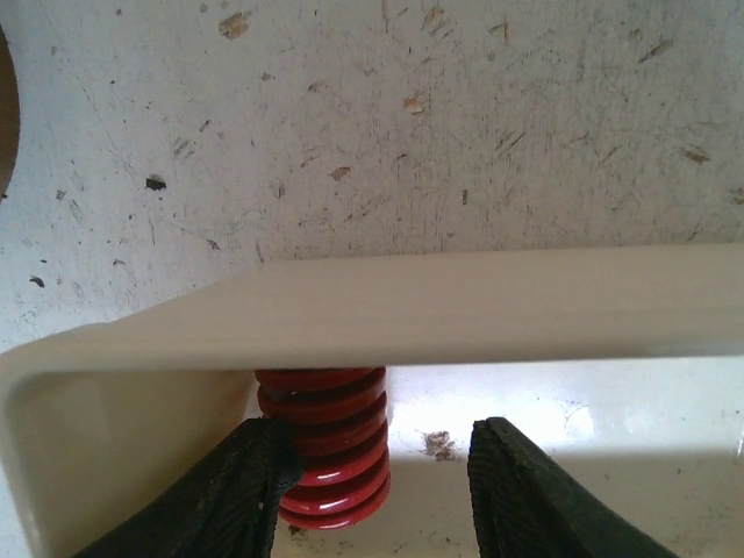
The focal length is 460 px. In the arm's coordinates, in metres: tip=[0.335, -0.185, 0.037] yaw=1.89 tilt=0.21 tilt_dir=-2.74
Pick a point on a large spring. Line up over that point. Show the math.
Large spring: pixel (334, 407)
Spot straight below the gripper: (383, 424)
Gap right in the image ≈ -0.011 m
Gap up in the image ≈ 0.008 m
Image right, in the arm's axes = (cos(yaw), sin(yaw)) = (cos(1.89), sin(1.89)) = (-0.314, 0.949)
Image up, in the arm's axes = (-sin(yaw), cos(yaw)) = (-0.949, -0.314)
Move = gap right × image right + gap up × image up = -0.011 × (-0.314, 0.949) + 0.008 × (-0.949, -0.314) = (-0.004, -0.013) m
New position = tip + move = (0.335, -0.185) + (-0.004, -0.013) = (0.331, -0.198) m
Length of the move = √((-0.004)² + (-0.013)²) = 0.014 m
Lined up to begin with (within 0.02 m)? 0.014 < 0.02, so yes
